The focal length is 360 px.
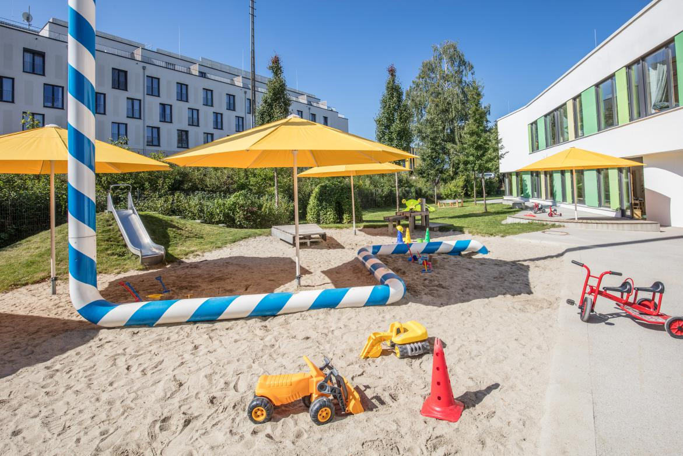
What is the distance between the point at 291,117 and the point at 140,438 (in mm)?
5142

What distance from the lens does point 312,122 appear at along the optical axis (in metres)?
6.41

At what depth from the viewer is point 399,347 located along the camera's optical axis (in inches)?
157

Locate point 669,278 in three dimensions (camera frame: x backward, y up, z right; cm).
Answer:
(-663, -94, 608)

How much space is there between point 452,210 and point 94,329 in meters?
23.9

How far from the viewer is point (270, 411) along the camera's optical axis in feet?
9.53

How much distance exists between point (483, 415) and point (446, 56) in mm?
43154

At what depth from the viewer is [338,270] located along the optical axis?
319 inches

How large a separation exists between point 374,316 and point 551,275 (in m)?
4.71

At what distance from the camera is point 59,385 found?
346cm

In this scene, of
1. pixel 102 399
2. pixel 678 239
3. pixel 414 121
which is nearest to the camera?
pixel 102 399

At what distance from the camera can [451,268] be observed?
8.10 m

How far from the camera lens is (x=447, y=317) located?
5211mm

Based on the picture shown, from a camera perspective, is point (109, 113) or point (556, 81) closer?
point (556, 81)

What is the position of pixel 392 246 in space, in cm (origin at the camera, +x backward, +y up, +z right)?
(-944, -49, 136)

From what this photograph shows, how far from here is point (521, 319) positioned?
514 centimetres

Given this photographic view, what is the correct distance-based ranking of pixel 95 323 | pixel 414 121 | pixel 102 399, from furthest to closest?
pixel 414 121
pixel 95 323
pixel 102 399

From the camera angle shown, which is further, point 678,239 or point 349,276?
point 678,239

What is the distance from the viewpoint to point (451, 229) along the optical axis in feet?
49.5

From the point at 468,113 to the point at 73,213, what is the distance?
3997cm

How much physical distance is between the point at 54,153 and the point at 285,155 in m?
3.97

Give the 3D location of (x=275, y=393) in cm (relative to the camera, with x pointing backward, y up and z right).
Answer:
(-295, -137, -55)
